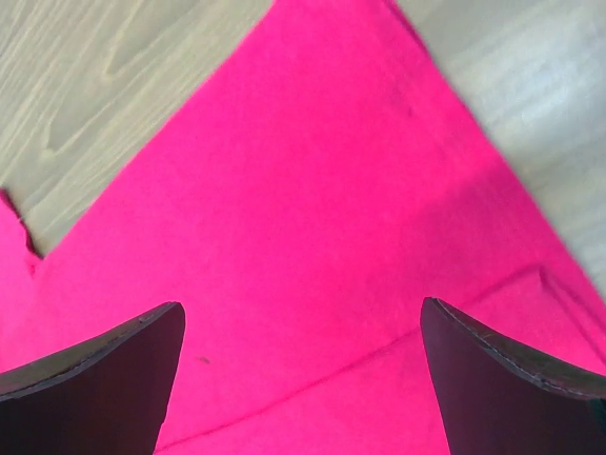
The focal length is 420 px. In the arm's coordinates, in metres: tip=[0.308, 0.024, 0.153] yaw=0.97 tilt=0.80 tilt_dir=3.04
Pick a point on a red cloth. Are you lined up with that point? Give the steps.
Red cloth: at (324, 190)
Going straight down, the gripper lands at: (398, 250)
Error right in the picture ≈ -0.049 m
Error up in the picture ≈ 0.037 m
Picture right, in the arm's axes = (cos(yaw), sin(yaw)) = (cos(0.97), sin(0.97)) = (0.565, 0.825)
Picture up, in the arm's axes = (-sin(yaw), cos(yaw)) = (-0.825, 0.565)
Move = error right * picture right + error up * picture up = -0.049 * (0.565, 0.825) + 0.037 * (-0.825, 0.565) = (-0.058, -0.020) m
New position = tip + move = (0.308, 0.024) + (-0.058, -0.020) = (0.250, 0.004) m
Length of the move = sqrt((-0.058)^2 + (-0.020)^2) = 0.061 m
Lined up (within 0.02 m)? 0.061 >= 0.02, so no
